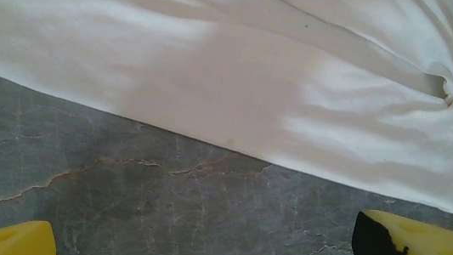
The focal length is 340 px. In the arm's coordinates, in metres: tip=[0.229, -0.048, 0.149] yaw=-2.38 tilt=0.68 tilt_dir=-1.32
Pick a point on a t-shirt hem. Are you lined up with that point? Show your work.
T-shirt hem: pixel (206, 136)
Where the gripper would land if lowered straight down: (128, 183)
Gap right in the image ≈ 0.055 m
Gap up in the image ≈ 0.030 m
Image right, in the arm's axes = (cos(yaw), sin(yaw)) = (cos(-2.38), sin(-2.38)) = (-0.724, -0.690)
Image up, in the arm's axes = (-sin(yaw), cos(yaw)) = (0.690, -0.724)
Move = gap right · image right + gap up · image up = 0.055 · (-0.724, -0.690) + 0.030 · (0.690, -0.724) = (-0.019, -0.060) m
Goal = tip + move = (0.229, -0.048) + (-0.019, -0.060) = (0.210, -0.108) m
Length of the move = √((-0.019)² + (-0.060)²) = 0.063 m
Lined up (within 0.02 m)? 0.063 ≥ 0.02, so no
